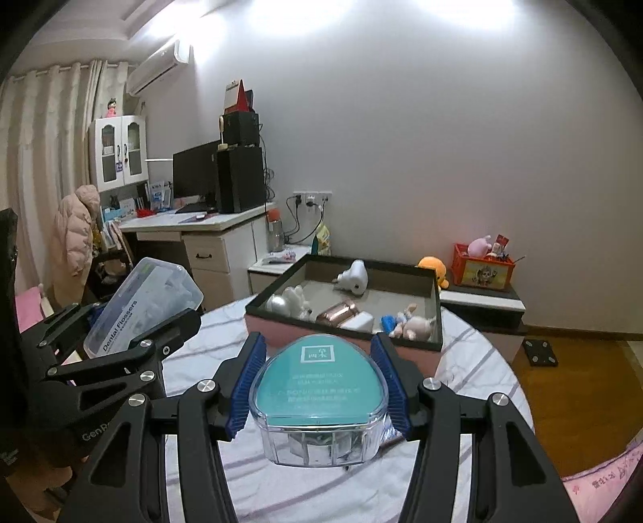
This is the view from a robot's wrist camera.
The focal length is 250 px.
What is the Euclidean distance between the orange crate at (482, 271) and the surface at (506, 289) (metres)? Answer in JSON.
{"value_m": 0.199}
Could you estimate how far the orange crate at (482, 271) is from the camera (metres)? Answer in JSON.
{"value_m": 1.041}
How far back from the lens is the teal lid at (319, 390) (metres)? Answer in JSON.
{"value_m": 0.083}
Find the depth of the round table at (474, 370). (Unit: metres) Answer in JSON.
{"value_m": 0.272}
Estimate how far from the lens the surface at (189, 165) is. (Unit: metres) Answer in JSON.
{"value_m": 1.441}
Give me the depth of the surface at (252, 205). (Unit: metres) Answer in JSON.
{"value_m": 1.352}
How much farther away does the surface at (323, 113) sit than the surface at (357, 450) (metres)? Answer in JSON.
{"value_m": 1.114}
